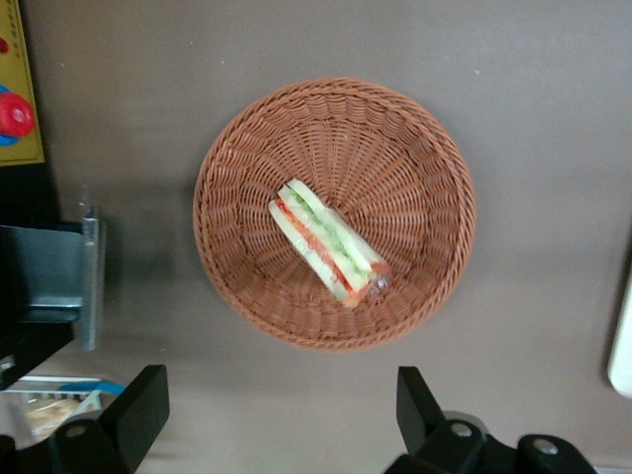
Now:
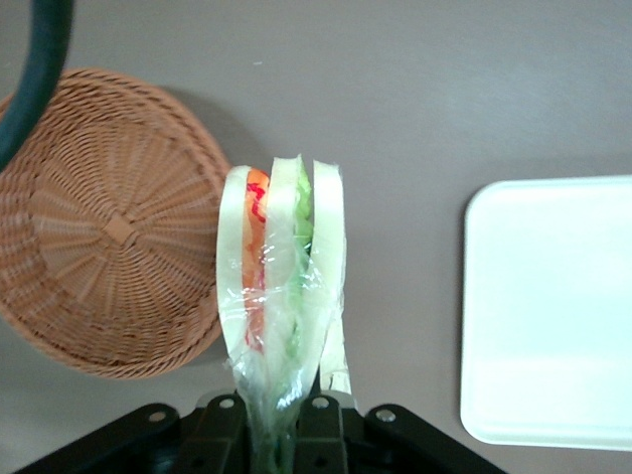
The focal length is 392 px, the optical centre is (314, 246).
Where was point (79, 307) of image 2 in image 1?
[277, 287]
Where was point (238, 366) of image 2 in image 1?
moved
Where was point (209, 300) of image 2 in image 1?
[410, 284]
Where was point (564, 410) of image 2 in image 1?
out of view
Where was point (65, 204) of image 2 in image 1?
[277, 195]
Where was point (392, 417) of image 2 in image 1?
on the gripper
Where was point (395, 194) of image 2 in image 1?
[584, 195]
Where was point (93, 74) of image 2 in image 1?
[351, 83]
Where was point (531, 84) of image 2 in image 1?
out of view
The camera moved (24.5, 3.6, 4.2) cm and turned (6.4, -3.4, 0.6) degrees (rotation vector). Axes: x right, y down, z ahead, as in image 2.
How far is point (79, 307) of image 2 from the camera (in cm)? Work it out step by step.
Match in image 1: (277, 287)
Lens distortion: small
With the camera's turn undone = (277, 287) rotated by (-6.4, 3.4, -0.6) degrees = (301, 332)
Parallax in x = 301 − 79 = 222 px
Pixels from centre = 301 − 314 = -13 px
Depth = (focal length × move right − pixels from centre × move ahead) ÷ parallax = (392 × 24.5 − (-13) × 4.2) ÷ 222 = (9604 − (-54.6)) ÷ 222 = 9658.6 ÷ 222 = 43.5 cm
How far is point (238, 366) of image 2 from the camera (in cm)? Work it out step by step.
Match in image 1: it moved, so can't triangulate
Depth ≈ 12.6 cm
